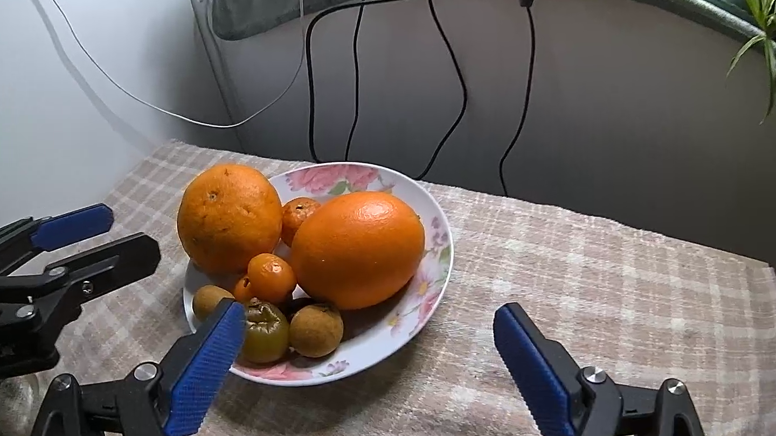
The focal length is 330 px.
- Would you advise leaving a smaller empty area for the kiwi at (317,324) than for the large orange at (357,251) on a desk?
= yes
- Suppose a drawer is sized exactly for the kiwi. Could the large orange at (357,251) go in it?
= no
